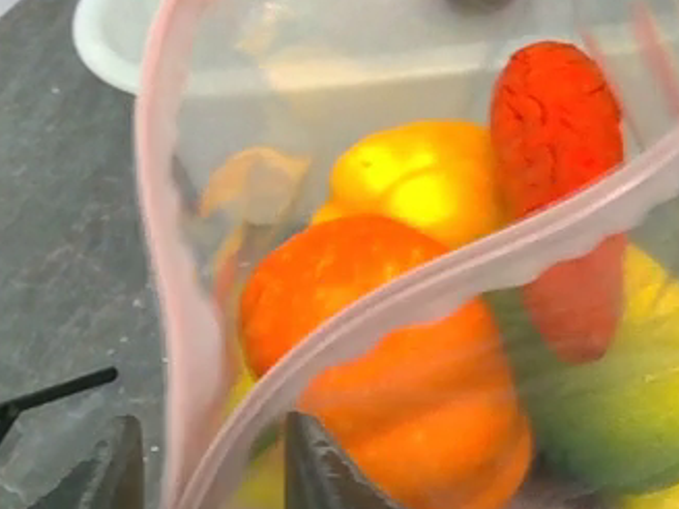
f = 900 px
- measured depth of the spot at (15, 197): 608 millimeters
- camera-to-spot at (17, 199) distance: 606 millimeters
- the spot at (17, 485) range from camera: 470 millimeters
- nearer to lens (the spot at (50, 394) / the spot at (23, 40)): the spot at (50, 394)
